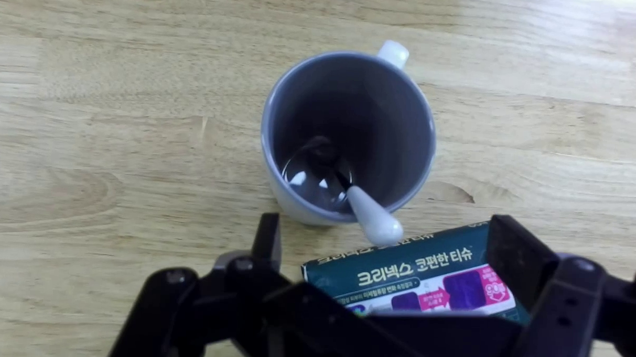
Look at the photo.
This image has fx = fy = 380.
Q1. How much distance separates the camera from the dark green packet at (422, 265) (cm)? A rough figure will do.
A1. 27 centimetres

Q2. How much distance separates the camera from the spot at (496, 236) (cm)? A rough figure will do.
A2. 15 centimetres

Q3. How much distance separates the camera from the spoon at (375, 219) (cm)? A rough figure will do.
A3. 14 centimetres

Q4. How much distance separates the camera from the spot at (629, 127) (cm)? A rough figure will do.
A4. 35 centimetres

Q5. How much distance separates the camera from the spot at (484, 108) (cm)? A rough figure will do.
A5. 34 centimetres

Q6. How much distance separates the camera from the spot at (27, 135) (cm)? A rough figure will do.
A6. 28 centimetres

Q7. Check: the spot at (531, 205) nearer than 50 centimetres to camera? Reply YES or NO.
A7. YES

